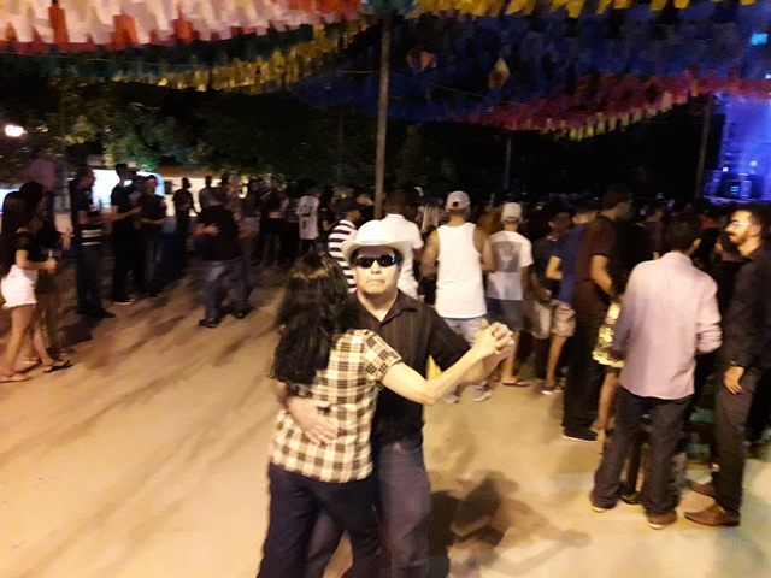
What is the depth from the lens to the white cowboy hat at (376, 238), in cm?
222.7
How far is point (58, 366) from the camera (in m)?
5.445
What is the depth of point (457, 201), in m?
4.995
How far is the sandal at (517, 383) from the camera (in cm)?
569.0
